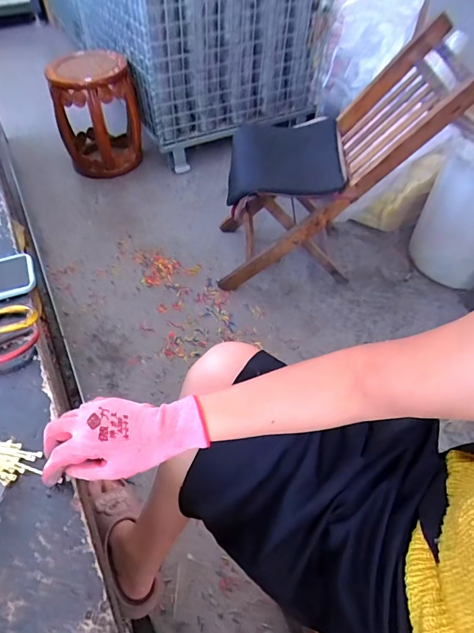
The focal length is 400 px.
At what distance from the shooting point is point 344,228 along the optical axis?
1502 millimetres

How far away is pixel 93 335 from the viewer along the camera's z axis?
3.850ft

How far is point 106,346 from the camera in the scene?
115.3 cm

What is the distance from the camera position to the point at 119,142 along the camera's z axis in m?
1.738

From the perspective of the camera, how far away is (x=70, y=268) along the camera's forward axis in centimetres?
133.4

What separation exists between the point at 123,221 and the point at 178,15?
2.188 feet

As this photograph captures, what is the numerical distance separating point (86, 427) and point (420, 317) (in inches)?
44.71

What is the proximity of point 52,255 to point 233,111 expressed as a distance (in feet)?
2.965

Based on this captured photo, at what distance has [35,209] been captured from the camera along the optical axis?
4.671 feet

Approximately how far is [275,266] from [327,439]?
961 mm

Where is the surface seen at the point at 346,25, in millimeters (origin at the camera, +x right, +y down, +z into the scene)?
(407, -1107, 1677)

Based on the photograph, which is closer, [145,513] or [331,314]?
[145,513]

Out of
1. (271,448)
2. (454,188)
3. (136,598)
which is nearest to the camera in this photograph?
(271,448)

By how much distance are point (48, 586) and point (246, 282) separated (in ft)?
3.495

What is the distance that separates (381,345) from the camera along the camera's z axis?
39.7 centimetres

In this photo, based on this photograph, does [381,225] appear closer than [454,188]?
No

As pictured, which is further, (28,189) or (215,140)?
(215,140)

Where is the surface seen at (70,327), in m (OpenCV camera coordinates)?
(-0.507, 0.037, 1.176)

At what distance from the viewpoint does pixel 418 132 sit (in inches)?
39.52

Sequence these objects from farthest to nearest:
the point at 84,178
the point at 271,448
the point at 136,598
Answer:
the point at 84,178 > the point at 136,598 > the point at 271,448

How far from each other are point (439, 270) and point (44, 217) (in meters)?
1.346

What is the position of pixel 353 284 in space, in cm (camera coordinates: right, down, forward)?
(36.8, -9.6, 134.7)

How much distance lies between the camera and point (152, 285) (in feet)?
4.310
